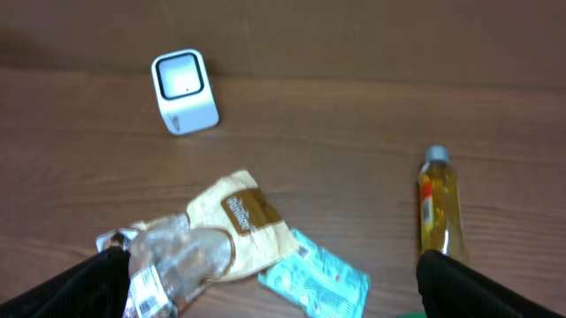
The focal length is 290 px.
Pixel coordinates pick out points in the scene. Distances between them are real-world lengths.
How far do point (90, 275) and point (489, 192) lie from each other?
1.574 ft

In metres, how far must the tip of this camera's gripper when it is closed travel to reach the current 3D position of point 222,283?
0.302

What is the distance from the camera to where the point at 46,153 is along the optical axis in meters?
0.512

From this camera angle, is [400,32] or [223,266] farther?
[400,32]

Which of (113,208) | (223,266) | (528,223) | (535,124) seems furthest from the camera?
(535,124)

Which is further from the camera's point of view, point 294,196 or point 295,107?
point 295,107

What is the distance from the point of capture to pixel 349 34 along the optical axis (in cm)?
48.8

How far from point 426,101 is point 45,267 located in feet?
2.136

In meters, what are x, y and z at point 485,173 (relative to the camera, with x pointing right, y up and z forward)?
(0.306, -0.024, 0.423)

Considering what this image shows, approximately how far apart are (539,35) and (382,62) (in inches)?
9.08

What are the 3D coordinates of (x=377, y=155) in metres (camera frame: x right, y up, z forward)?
(0.154, 0.004, 0.457)

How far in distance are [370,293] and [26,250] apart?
1.565 ft

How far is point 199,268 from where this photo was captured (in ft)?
1.113

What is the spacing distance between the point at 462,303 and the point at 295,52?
1.694ft

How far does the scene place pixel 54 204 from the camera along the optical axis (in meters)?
0.447

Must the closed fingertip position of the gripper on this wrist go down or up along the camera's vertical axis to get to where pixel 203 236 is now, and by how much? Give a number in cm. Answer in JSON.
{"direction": "down", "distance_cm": 6.4}

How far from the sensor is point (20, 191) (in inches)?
18.37

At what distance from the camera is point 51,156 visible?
506 millimetres

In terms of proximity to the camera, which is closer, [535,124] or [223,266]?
[223,266]

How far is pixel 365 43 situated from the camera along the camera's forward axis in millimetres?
497

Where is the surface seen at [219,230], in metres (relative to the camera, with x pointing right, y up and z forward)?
(-0.076, -0.092, 0.361)

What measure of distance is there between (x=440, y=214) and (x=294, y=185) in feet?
0.643

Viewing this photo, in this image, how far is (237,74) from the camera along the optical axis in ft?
1.964

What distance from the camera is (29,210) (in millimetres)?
444

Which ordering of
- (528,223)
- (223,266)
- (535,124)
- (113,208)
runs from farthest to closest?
(535,124) → (113,208) → (528,223) → (223,266)

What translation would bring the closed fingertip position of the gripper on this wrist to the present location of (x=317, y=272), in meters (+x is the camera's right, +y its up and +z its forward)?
(0.043, -0.101, 0.243)

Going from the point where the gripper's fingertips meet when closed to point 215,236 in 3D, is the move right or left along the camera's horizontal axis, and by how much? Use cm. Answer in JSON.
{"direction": "left", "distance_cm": 8.1}
